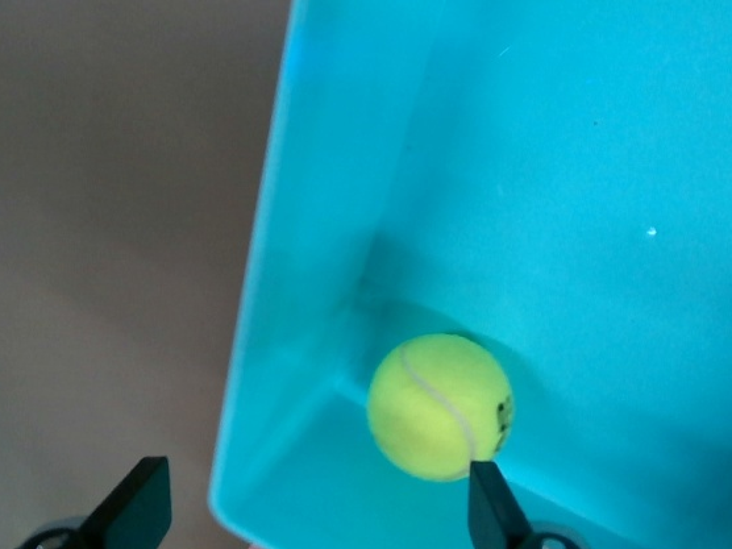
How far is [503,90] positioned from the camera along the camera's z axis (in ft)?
0.681

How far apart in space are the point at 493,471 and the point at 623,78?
0.496 feet

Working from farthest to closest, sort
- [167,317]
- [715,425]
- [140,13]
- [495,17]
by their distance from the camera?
[167,317]
[140,13]
[715,425]
[495,17]

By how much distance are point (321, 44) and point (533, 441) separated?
0.212 m

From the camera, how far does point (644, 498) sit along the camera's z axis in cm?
24.6

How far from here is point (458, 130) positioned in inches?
8.64

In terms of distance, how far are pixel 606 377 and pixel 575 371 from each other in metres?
0.013

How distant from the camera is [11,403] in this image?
0.420 m

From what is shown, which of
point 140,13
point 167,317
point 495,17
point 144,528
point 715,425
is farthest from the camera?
point 167,317

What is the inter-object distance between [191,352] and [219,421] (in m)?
0.052

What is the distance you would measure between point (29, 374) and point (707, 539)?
460 mm

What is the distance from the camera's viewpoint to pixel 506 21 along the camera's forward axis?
0.654 feet

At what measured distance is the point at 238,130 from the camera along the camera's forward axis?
0.256 m

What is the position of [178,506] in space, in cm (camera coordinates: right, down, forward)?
(-14.4, 17.8, 38.3)

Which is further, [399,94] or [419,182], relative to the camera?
[419,182]

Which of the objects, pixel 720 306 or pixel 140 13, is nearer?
pixel 720 306

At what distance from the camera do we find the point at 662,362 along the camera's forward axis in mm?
221

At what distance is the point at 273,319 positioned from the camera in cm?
19.1

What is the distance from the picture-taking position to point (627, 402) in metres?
0.233

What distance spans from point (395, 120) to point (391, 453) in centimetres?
13.9

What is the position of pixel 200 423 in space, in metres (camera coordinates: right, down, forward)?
(-0.112, 0.101, 0.341)

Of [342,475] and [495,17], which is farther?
[342,475]

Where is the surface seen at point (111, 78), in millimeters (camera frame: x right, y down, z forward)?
(-138, -106, 273)
